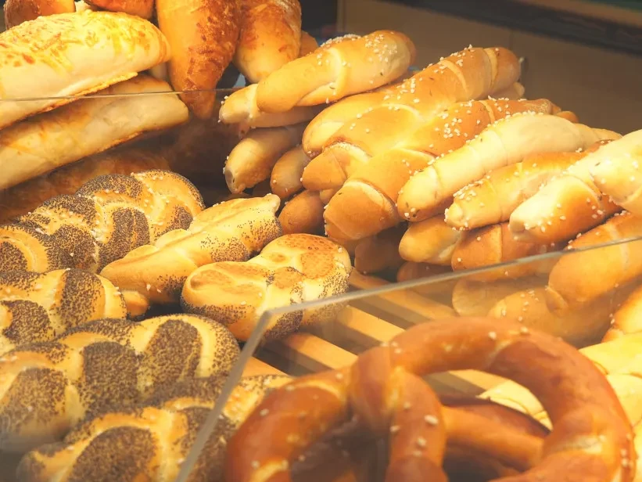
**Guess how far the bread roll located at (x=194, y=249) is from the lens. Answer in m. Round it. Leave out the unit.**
0.81

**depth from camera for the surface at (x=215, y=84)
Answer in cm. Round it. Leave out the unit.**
94

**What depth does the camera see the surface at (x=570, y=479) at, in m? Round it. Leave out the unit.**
0.48

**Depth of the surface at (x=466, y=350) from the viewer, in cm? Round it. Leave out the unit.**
52

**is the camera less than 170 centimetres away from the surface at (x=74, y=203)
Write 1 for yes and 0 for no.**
1

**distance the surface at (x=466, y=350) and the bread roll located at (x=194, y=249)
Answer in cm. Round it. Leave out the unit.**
33

